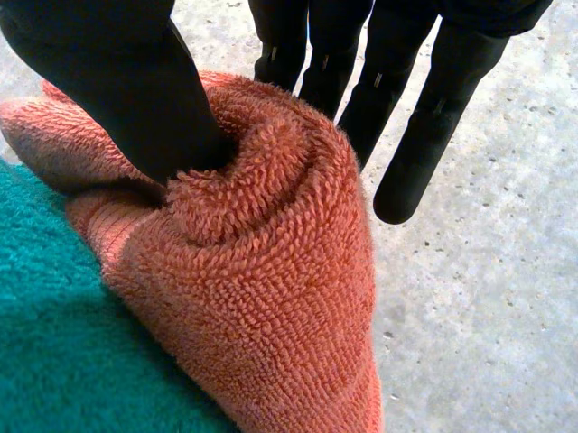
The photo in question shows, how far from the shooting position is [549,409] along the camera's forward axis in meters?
0.466

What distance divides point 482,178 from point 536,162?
0.086 metres

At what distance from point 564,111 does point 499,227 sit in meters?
0.219

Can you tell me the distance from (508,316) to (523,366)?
0.221 feet

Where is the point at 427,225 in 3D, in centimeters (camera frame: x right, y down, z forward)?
(21.2, 1.7, 53.2)

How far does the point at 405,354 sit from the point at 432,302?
8.2 centimetres

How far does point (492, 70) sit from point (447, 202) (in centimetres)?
23.9

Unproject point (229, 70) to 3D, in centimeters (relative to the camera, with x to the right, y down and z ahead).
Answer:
(-9.7, -24.8, 61.7)

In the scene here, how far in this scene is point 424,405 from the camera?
1.577 feet

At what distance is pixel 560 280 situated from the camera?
0.498 metres

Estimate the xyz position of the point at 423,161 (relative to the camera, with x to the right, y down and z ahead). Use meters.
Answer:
(0.052, -0.020, 0.134)

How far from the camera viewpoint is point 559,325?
1.595 ft

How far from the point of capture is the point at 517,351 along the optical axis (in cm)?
48.4

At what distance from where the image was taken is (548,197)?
52.4 cm

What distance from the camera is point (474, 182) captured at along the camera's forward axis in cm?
53.9

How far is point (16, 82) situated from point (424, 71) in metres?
0.732

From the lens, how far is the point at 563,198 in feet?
1.712

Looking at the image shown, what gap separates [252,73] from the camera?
1.956 feet
